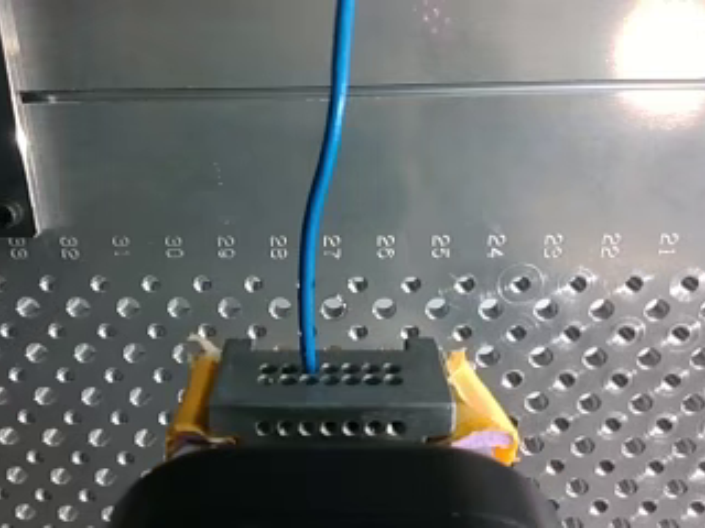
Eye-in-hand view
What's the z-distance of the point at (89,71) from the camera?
0.226 metres
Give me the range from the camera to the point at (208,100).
0.229 metres
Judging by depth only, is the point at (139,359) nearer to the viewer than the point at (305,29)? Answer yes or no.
no
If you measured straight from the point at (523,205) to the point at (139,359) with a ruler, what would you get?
0.159 metres
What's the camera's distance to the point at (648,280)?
0.249 metres
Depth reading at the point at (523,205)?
0.240 metres
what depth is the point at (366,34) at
0.221 metres
